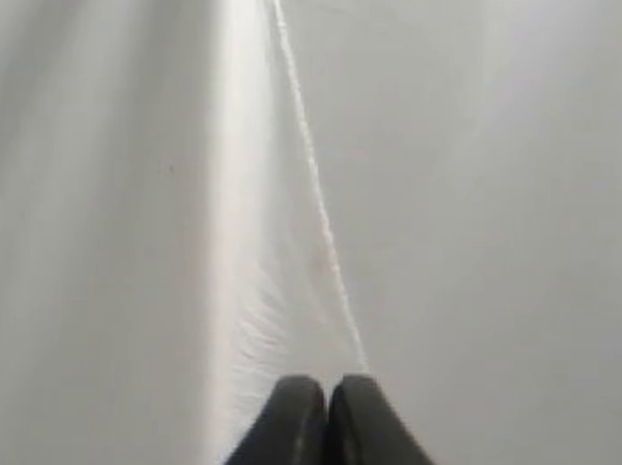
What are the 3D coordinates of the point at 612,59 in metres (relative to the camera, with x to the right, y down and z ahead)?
(0.263, -0.151, 0.770)

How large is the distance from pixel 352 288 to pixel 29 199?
0.307 meters

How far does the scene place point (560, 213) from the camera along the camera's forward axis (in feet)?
2.506

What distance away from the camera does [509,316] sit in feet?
2.503

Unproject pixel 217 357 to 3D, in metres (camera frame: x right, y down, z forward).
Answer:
(-0.083, 0.111, 0.775)

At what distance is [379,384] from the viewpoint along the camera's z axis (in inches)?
30.66

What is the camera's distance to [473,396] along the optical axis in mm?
763

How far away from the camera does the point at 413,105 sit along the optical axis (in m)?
0.788

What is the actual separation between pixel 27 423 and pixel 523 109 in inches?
20.97

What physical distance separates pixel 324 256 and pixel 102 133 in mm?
231

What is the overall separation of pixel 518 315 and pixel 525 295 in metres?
0.018

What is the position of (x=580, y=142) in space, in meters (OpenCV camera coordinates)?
(0.235, -0.078, 0.767)

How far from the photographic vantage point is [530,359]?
75.8 centimetres

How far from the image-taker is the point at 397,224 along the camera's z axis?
783mm

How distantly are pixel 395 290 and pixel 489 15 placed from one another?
0.854 feet

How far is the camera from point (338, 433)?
0.333 feet

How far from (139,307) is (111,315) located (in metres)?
0.028

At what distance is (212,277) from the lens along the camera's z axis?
779 millimetres
